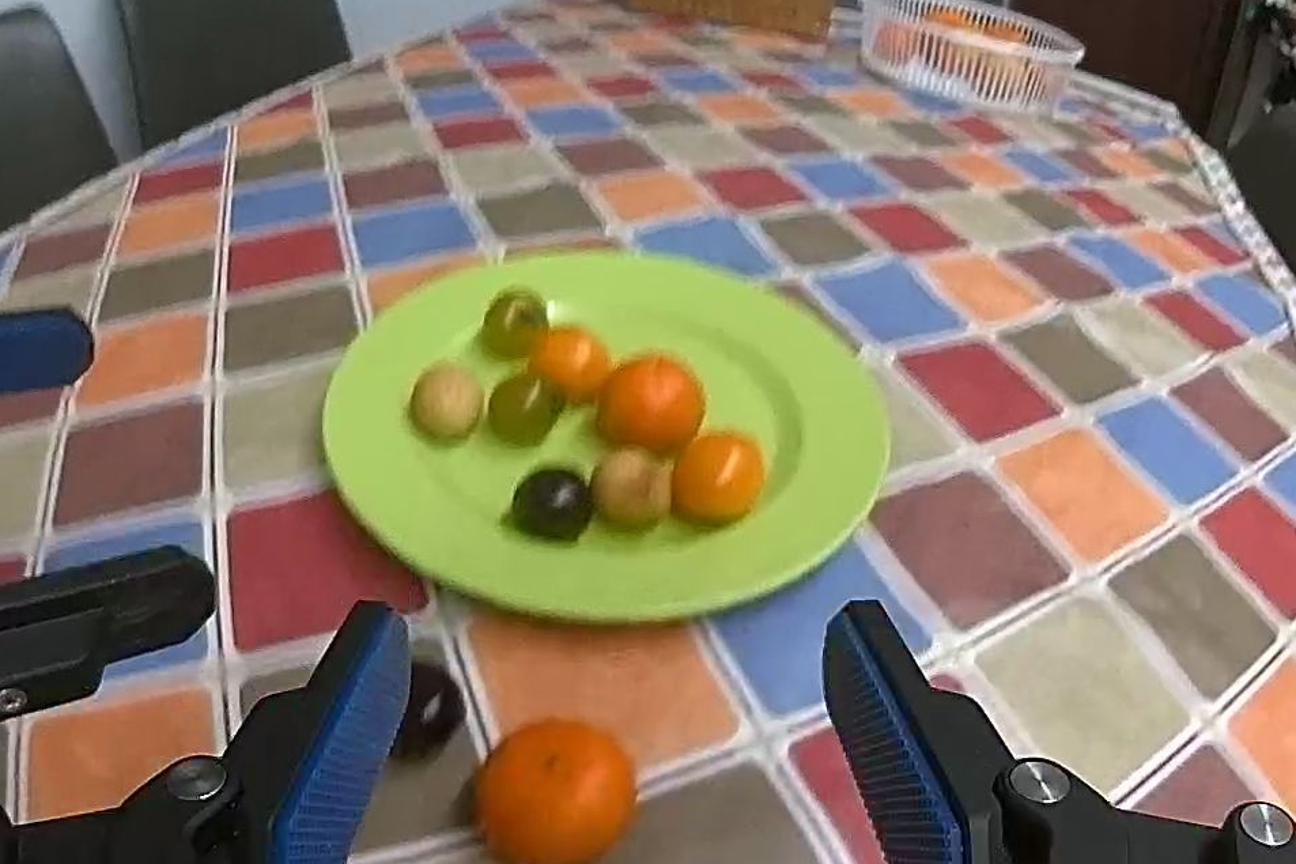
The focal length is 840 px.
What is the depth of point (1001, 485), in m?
0.32
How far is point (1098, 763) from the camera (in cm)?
21.6
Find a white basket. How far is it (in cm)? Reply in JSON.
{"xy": [985, 55], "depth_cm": 75.1}
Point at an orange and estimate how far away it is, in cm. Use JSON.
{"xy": [554, 785], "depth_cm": 18.2}
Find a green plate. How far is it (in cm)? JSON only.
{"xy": [781, 380], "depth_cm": 34.9}
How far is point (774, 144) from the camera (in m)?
0.60
